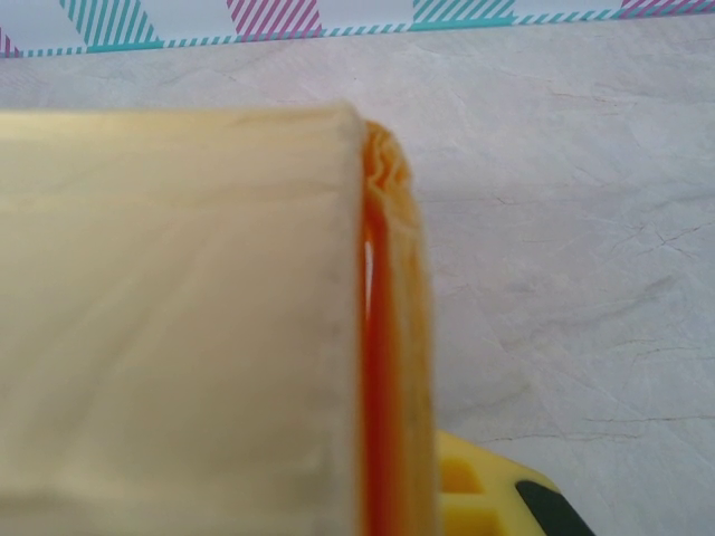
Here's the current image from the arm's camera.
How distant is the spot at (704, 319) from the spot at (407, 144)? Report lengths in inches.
About 7.7 inches apart.
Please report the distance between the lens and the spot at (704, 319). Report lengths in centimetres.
Estimated at 20.8 centimetres.
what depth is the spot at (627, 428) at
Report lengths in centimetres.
Close to 18.7 centimetres.
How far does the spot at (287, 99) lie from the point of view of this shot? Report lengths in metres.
Roughly 0.350 metres.
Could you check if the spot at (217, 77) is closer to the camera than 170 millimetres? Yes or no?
No
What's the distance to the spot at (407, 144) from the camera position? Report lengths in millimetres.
Roughly 302 millimetres from the viewpoint.
